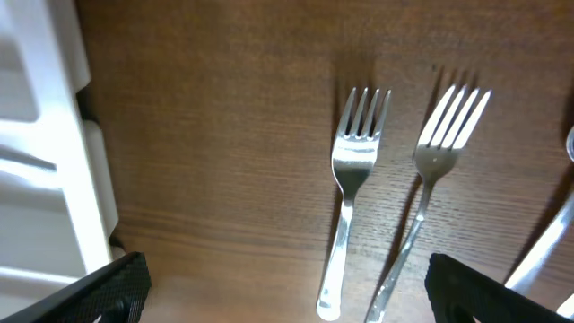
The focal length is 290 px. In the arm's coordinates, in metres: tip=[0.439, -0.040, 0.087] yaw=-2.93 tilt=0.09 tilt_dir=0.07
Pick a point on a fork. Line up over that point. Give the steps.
Fork: at (437, 151)
Where the gripper would land: (298, 155)
Gap right in the picture ≈ 0.081 m
Gap up in the picture ≈ 0.006 m
Picture right, in the arm's axes = (cos(yaw), sin(yaw)) = (cos(-2.93), sin(-2.93)) = (-0.978, -0.210)
Picture up, in the arm's axes = (-sin(yaw), cos(yaw)) = (0.210, -0.978)
Move = gap right · picture right + gap up · picture up = 0.081 · (-0.978, -0.210) + 0.006 · (0.210, -0.978) = (-0.078, -0.023) m
Target = tip + move = (0.439, -0.040) + (-0.078, -0.023) = (0.361, -0.063) m
Length of the move = √((-0.078)² + (-0.023)²) = 0.081 m
Lined up to begin with (within 0.02 m)? 0.081 ≥ 0.02, so no
